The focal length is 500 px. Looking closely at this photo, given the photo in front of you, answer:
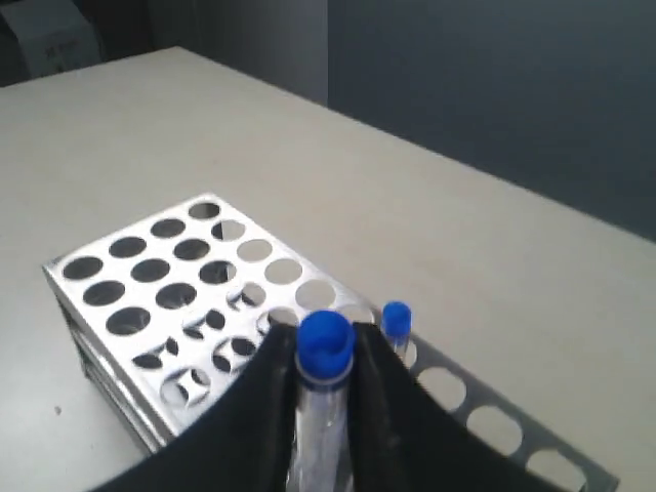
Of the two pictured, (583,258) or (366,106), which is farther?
(366,106)

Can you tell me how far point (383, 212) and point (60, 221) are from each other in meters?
0.297

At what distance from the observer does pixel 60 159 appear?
0.559 m

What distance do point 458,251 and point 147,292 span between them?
0.871 ft

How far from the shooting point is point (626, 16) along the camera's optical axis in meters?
0.615

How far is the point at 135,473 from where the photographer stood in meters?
0.062

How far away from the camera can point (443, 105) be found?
0.896m

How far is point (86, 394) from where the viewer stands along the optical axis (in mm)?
316

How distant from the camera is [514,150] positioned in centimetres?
81.2

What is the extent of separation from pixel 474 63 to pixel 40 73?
3.868ft

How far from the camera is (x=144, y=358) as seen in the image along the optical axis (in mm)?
231

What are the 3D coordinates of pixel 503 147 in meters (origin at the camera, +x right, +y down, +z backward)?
(0.288, -0.126, -0.826)

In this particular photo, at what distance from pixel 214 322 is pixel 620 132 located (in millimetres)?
632

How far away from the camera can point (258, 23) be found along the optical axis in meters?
1.273

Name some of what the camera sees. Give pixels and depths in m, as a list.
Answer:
- blue-capped tube (326, 354): 0.104 m

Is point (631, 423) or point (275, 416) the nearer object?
point (275, 416)

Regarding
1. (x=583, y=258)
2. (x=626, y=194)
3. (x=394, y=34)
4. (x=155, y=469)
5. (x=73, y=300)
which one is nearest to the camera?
(x=155, y=469)

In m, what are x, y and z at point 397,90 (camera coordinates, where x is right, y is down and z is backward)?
(0.136, -0.258, -0.975)
